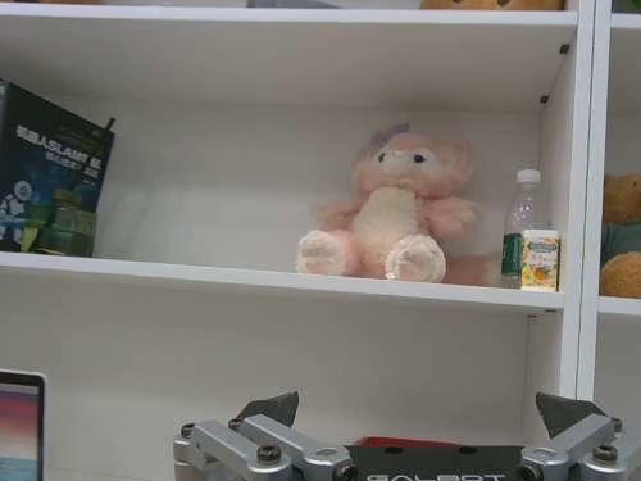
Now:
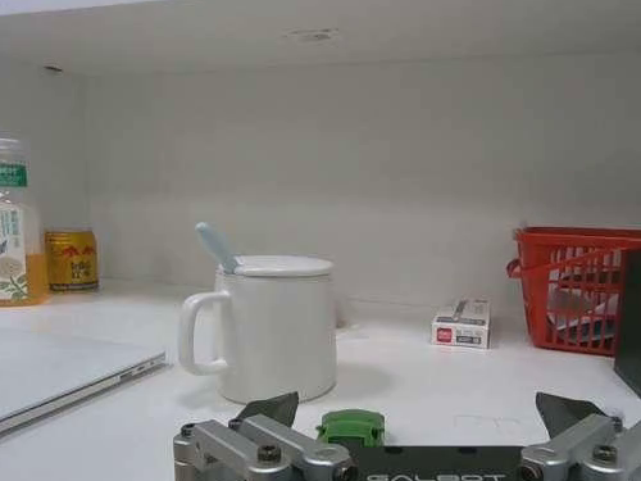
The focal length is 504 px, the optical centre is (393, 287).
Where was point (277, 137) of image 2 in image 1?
[179, 337]
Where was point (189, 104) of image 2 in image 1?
[104, 300]
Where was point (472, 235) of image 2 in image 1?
[335, 433]
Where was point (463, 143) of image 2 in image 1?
[332, 358]
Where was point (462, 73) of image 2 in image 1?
[334, 305]
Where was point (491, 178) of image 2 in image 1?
[353, 388]
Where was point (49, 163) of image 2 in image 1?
out of view
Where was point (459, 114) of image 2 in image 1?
[330, 336]
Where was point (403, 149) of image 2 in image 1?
[284, 358]
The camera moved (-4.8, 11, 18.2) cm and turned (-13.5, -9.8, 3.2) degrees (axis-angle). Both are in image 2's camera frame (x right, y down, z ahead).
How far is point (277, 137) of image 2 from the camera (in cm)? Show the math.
In image 1: (179, 337)
Lens distortion: small
Without the rotation = (179, 337) rotated by (13.5, 9.8, -3.2) degrees = (274, 227)
Shift in y = 227 - 137 = 90 px
Pixels from centre = 227 - 287 = -60 px
Depth = (focal length * move down - pixels from centre * move ahead) / shift = (504 * 11 - (-60) * 18.2) / 90 = (5544 - (-1092)) / 90 = 6636 / 90 = 73.7 cm
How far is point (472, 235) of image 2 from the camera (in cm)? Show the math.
In image 1: (335, 433)
Lens distortion: small
Without the rotation = (335, 433) rotated by (13.5, 9.8, -3.2) degrees = (427, 310)
Shift in y = 310 - 235 = 75 px
Pixels from centre = 310 - 287 = 23 px
Depth = (focal length * move down - pixels from centre * move ahead) / shift = (504 * 11 - 23 * 18.2) / 75 = (5544 - 418.6) / 75 = 5125.4 / 75 = 68.3 cm
